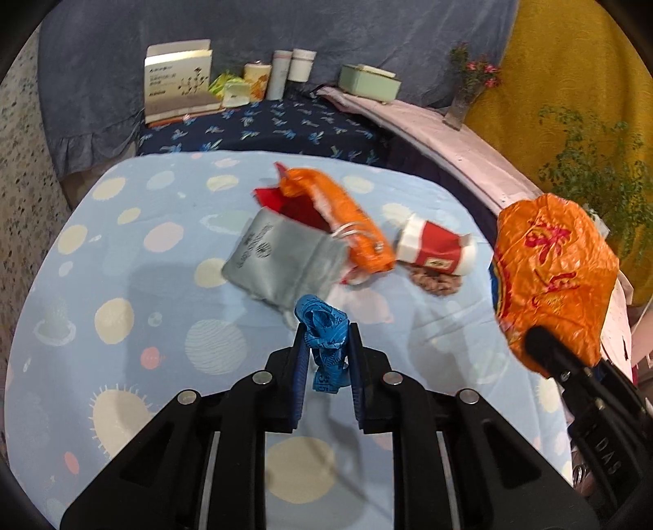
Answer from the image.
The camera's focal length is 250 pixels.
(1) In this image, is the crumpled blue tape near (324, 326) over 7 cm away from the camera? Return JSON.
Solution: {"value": true}
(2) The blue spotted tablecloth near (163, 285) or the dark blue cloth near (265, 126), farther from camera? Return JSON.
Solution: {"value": "dark blue cloth"}
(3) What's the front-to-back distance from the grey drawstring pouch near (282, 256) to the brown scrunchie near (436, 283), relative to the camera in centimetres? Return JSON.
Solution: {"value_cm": 4.3}
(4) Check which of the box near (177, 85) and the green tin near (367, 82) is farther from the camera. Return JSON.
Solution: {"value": "green tin"}
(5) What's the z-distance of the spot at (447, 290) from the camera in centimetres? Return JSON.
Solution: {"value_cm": 25.4}
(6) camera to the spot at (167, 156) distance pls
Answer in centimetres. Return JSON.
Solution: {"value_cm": 34.2}
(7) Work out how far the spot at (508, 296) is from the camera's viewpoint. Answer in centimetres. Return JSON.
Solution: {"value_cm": 11.8}
